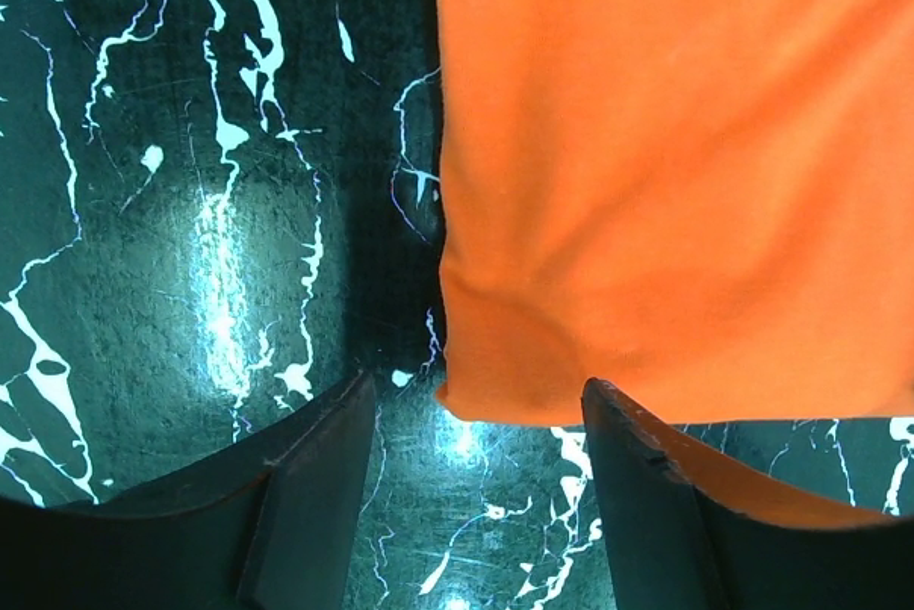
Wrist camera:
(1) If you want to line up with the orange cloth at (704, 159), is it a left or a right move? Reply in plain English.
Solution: Pretty sure it's right.
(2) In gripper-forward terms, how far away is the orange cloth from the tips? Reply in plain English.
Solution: It's 5.2 cm.
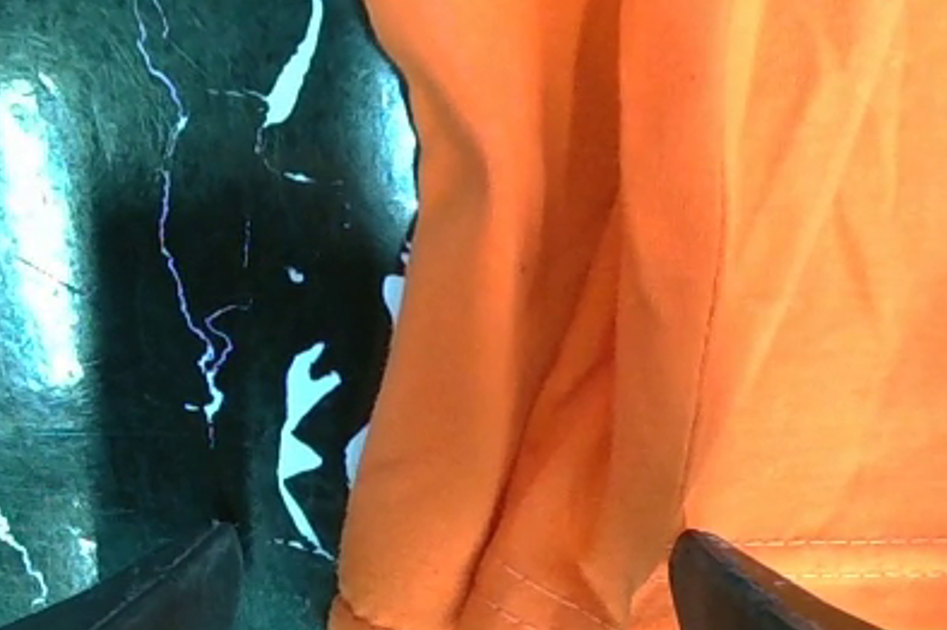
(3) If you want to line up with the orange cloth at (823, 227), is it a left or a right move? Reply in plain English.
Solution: Pretty sure it's right.
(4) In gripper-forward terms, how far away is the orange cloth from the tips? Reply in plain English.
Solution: It's 3.4 cm.
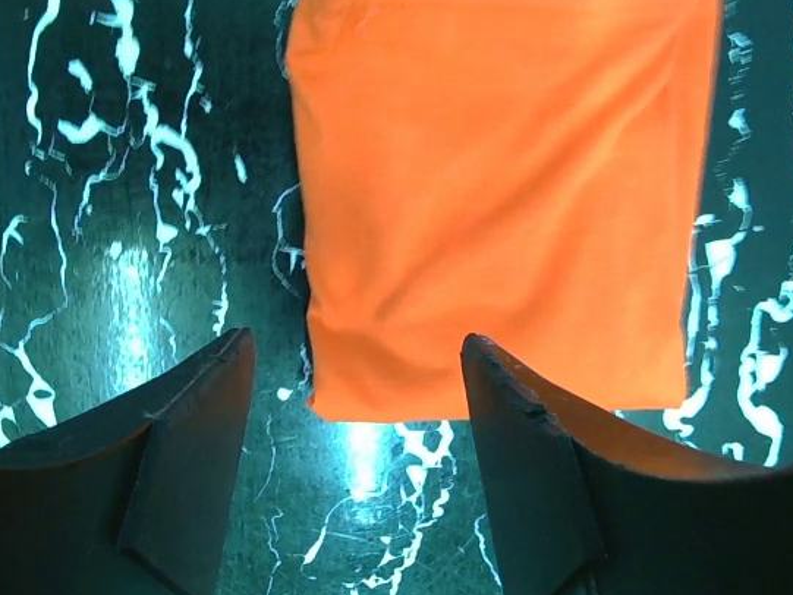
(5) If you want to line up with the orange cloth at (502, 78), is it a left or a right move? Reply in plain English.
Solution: Pretty sure it's right.
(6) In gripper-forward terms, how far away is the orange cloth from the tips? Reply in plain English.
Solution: It's 11.6 cm.
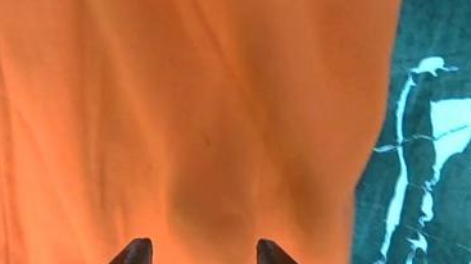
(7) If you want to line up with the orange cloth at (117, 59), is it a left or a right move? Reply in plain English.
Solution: Pretty sure it's left.
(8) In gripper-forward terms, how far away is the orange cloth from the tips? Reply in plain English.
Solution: It's 4.0 cm.
